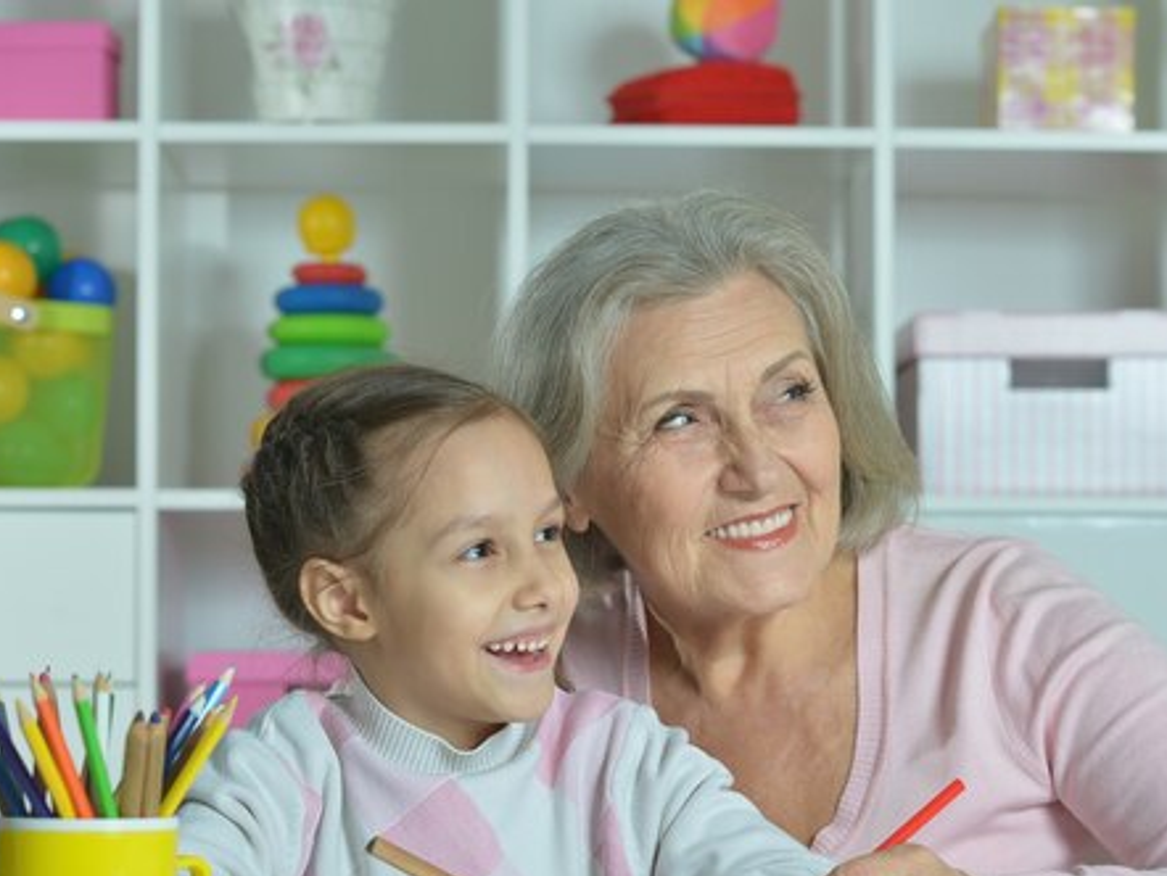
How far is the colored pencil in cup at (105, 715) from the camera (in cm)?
117.7
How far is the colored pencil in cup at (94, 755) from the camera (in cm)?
116.8
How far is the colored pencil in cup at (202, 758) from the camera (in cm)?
119.4
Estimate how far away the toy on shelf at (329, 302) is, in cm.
324.2
